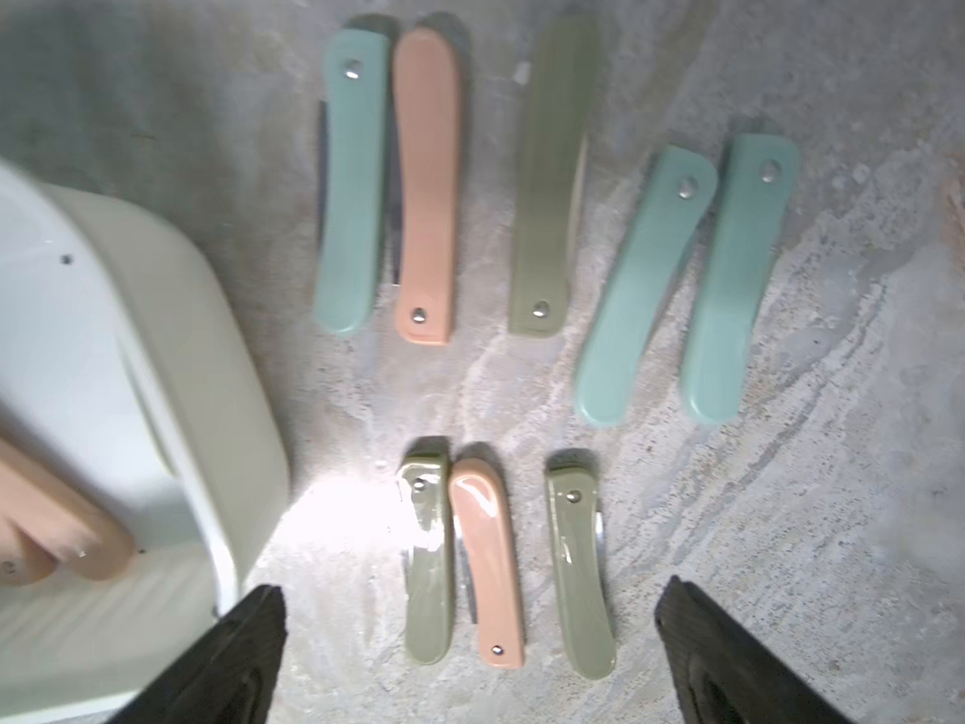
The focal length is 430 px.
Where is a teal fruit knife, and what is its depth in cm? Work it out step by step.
Location: (654, 254)
Endpoints: (611, 275), (668, 298)
Apparent size = √((668 - 611)² + (298 - 275)²) = 61 px
Physical size ≈ 2.3 cm
Depth = focal length · physical size / apparent size = 430 · 2.3 / 61 = 16.2 cm
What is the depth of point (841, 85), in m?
0.144
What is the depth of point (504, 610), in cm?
19.9
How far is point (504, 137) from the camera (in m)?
0.152
